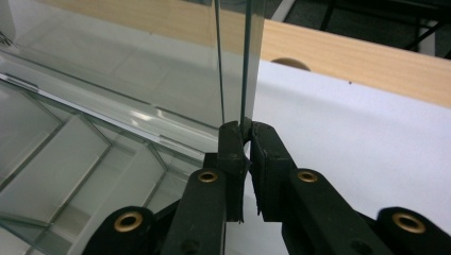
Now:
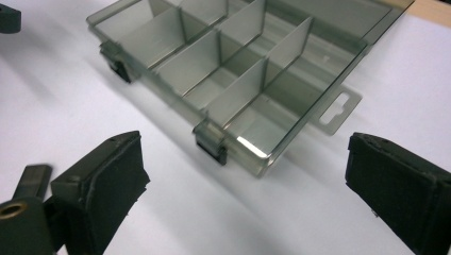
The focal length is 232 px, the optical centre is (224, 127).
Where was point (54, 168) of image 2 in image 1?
out of view
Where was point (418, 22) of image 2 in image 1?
[305, 77]
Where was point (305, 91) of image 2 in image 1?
out of view
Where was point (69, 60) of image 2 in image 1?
out of view
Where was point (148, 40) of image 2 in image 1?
out of view
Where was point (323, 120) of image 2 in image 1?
out of view
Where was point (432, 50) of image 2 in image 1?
[327, 115]
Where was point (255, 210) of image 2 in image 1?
out of view
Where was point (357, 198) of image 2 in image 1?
out of view
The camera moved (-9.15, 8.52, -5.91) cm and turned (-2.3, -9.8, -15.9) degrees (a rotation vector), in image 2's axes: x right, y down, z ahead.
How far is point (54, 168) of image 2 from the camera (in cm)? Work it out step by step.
Match in image 1: out of view, so can't triangulate
Estimated depth ≈ 17.3 cm
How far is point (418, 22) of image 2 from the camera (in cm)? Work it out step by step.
Match in image 1: (305, 77)
Lens distortion: small
Without the rotation = (305, 77) rotated by (2.3, 9.8, 15.9) degrees = (367, 95)
Shift in y = 95 − 22 = 73 px
Pixels from centre = 95 − 127 = -32 px
Depth = (focal length × move down − pixels from centre × move ahead) / shift = (232 × 8.52 − (-32) × (-5.91)) / 73 = (1976.64 − 189.12) / 73 = 1787.52 / 73 = 24.5 cm
